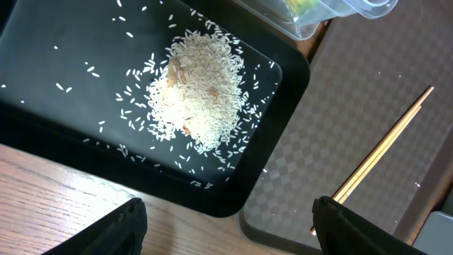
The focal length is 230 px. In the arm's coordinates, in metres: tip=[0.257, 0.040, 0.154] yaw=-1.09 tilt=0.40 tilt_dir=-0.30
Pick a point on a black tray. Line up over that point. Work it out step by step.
Black tray: at (47, 123)
Spot straight below the gripper: (184, 133)
Error right in the picture: about -0.126 m
Error up in the picture: about 0.015 m
Picture right, in the arm's axes = (cos(yaw), sin(yaw)) = (cos(-1.09), sin(-1.09)) = (0.462, -0.887)
Picture up, in the arm's axes = (-sin(yaw), cos(yaw)) = (0.887, 0.462)
Move = error right * picture right + error up * picture up = -0.126 * (0.462, -0.887) + 0.015 * (0.887, 0.462) = (-0.045, 0.119) m
Goal = tip + move = (0.257, 0.040) + (-0.045, 0.119) = (0.212, 0.159) m
Length of the move = sqrt((-0.045)^2 + 0.119^2) = 0.127 m
Lined up to begin with (within 0.02 m)? 0.127 >= 0.02, so no
